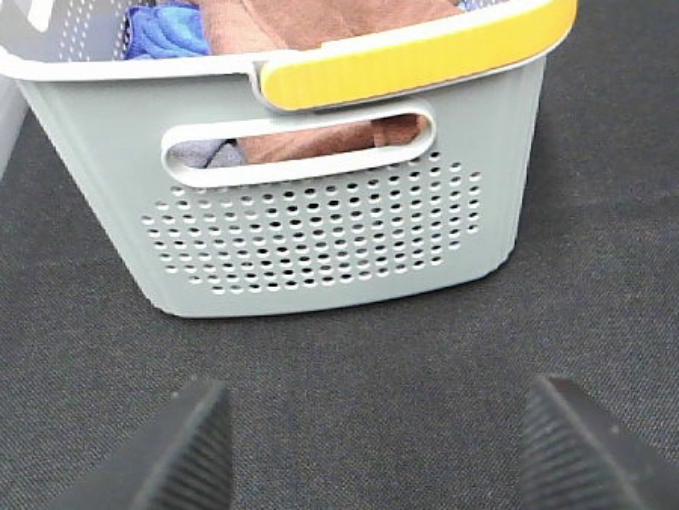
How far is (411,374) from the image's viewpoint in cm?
41.2

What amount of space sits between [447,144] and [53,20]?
8.71 inches

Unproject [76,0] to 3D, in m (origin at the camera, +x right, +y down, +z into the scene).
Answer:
(-0.153, -0.148, 0.441)

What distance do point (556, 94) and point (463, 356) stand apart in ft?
0.79

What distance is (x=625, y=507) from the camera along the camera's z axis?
8.0cm

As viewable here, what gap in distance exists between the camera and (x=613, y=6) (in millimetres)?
611

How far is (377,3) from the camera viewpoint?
523 mm

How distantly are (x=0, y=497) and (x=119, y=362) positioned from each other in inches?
3.46

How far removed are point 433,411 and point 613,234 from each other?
6.55 inches

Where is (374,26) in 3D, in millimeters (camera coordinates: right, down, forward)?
(25, -158, 512)

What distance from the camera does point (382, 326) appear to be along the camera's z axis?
1.423 feet

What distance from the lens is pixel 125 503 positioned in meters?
0.08

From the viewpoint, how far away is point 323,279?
414mm

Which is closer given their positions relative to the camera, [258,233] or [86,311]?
[258,233]

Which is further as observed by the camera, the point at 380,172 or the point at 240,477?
the point at 240,477

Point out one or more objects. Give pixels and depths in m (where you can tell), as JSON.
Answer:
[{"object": "blue cloth", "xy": [160, 32], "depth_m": 0.505}, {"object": "grey basket", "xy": [329, 237], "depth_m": 0.384}, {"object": "yellow-orange rim band", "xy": [406, 59]}, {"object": "black mat", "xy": [678, 207], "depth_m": 0.467}]

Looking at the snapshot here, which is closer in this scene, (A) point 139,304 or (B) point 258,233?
(B) point 258,233

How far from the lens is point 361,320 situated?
438 millimetres
